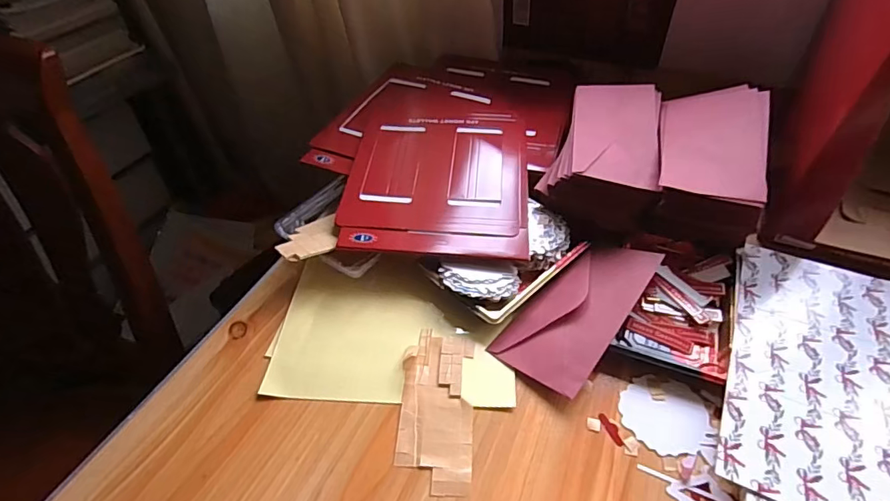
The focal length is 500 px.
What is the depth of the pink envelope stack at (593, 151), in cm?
57.0
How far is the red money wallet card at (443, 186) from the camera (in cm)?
58.7
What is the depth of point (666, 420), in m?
0.413
